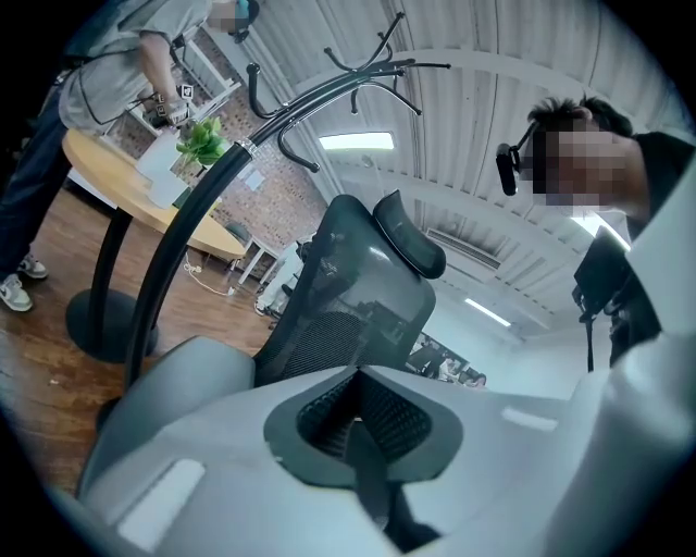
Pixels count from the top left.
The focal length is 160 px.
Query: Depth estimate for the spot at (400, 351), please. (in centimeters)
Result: Maybe 48.9 cm.
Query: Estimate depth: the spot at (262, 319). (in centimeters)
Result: About 190.2 cm.
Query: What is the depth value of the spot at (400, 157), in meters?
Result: Its depth is about 2.018 m.
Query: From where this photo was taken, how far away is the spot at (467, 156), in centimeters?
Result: It's roughly 138.5 cm from the lens.
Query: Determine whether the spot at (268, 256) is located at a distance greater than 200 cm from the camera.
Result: yes
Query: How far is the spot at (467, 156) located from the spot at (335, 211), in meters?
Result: About 2.121 m.
